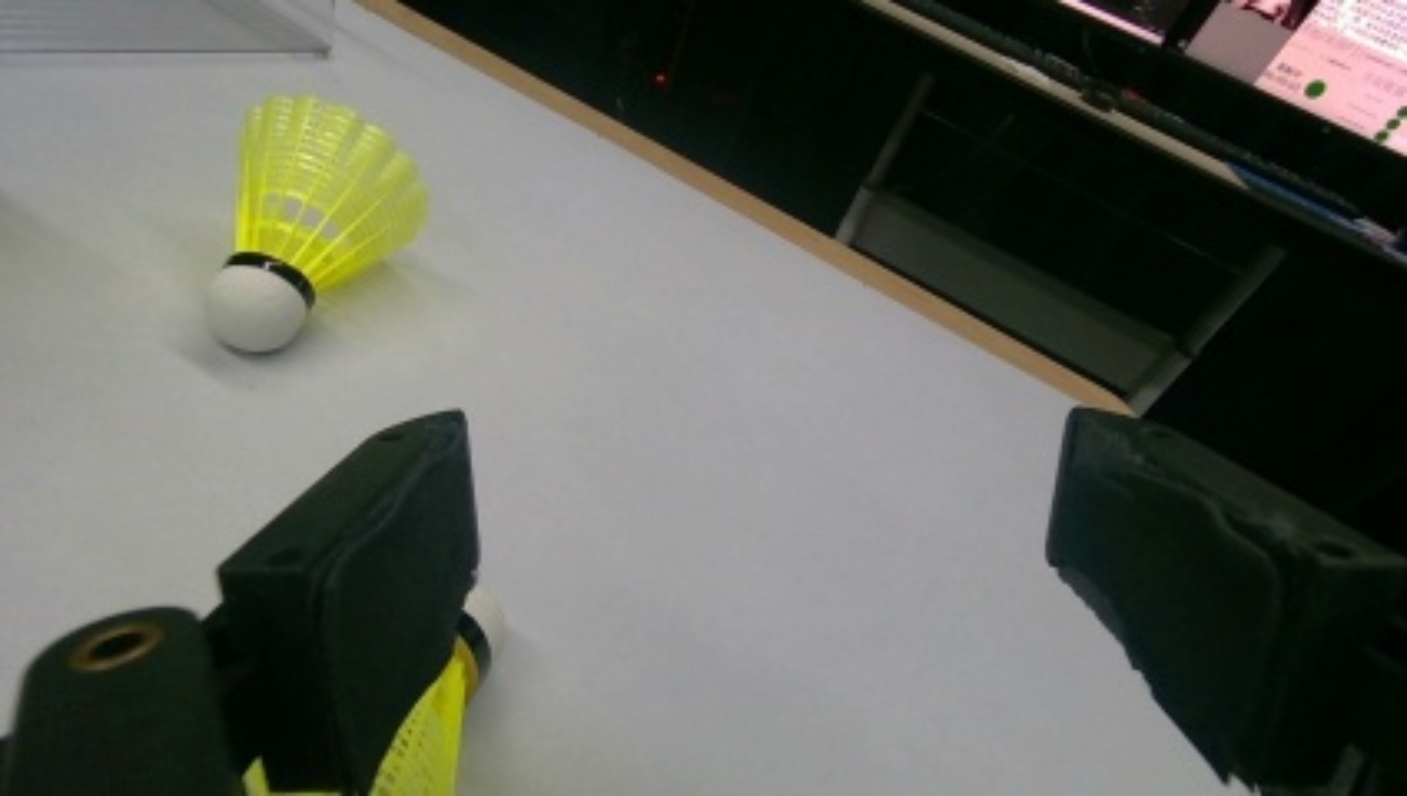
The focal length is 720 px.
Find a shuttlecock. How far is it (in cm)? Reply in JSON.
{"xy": [330, 210], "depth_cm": 23.5}
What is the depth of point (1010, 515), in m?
0.308
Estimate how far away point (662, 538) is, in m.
0.226
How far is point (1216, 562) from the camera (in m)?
0.068
